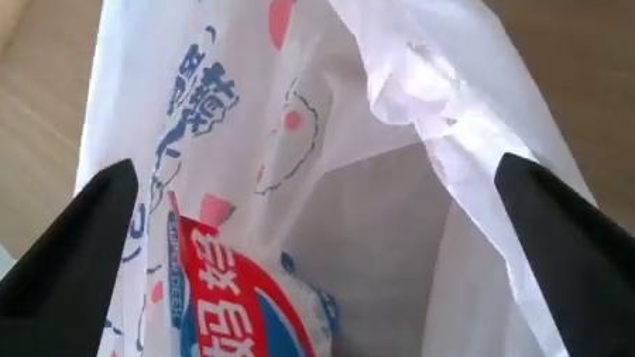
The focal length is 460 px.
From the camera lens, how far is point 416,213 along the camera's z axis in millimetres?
290

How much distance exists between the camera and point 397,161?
29.9 centimetres

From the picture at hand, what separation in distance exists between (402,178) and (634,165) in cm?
12.1

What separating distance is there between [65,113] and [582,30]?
0.44 m

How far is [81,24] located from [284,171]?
12.80 inches

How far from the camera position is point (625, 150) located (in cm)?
26.2

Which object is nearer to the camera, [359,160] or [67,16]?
[359,160]

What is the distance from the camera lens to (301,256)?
0.31m

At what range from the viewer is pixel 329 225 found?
1.005 feet

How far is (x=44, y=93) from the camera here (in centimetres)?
46.5

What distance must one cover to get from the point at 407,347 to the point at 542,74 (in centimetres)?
18.2

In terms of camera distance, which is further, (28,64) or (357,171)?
(28,64)

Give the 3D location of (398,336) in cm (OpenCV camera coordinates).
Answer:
(4.9, 9.6, 28.1)

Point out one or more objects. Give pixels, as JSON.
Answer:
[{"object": "packet", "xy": [250, 353]}]

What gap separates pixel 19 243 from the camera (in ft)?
1.37

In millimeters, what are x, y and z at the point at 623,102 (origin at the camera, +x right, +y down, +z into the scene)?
(168, -42, 270)

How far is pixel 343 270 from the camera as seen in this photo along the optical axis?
0.30m
